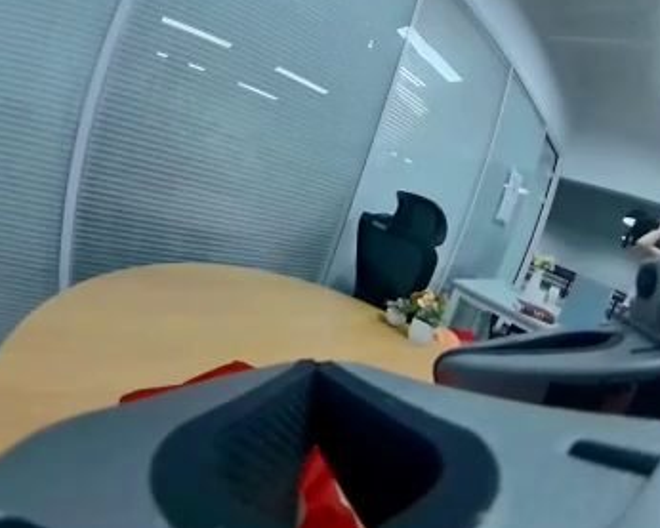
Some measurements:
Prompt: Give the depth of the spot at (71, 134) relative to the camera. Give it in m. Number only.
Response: 0.61

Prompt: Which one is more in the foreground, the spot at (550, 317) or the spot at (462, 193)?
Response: spot at (550, 317)

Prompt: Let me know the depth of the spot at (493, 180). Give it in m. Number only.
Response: 2.04

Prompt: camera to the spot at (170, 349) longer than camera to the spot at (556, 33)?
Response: nope

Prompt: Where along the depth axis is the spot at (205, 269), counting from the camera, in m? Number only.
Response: 0.80

